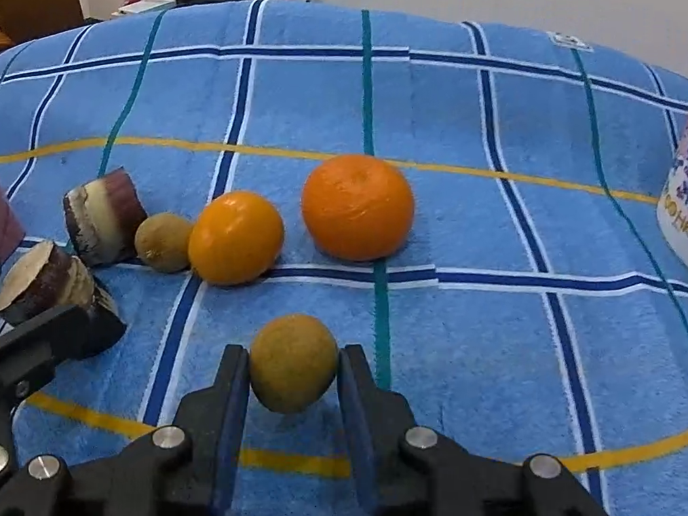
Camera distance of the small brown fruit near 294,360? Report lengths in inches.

4.3 inches.

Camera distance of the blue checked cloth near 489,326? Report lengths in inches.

5.7 inches.

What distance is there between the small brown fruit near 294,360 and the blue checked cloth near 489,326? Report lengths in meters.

0.084 meters.

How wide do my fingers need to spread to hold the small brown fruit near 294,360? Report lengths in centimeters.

2.4 centimeters.

